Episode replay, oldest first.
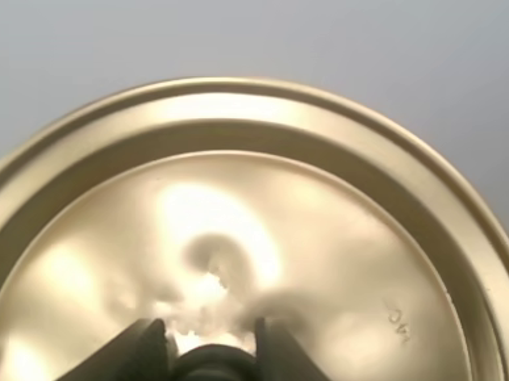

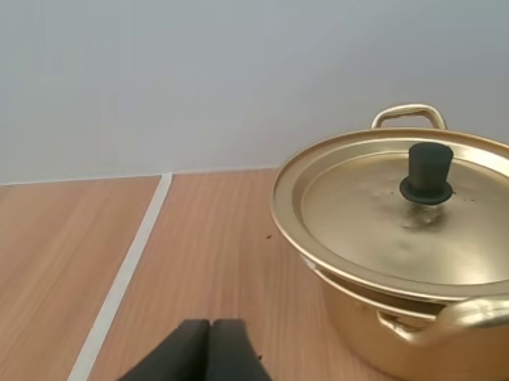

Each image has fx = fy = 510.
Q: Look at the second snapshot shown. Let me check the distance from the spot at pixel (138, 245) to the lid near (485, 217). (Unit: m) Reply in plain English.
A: Best guess: 0.256 m.
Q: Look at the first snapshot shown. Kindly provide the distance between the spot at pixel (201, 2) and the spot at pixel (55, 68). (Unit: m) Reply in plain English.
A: Estimated: 0.114 m.
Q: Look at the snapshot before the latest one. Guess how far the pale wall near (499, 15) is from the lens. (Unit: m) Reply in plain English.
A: Depth: 0.405 m.
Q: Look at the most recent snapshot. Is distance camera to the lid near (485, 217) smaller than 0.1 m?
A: No.
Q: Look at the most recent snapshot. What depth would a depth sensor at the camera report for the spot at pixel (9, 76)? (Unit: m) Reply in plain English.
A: 0.462 m or so.
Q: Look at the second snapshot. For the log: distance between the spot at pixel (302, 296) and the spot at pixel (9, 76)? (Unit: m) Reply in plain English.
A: Roughly 0.328 m in a straight line.
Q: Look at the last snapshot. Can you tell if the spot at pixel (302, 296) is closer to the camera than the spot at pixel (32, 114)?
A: Yes.
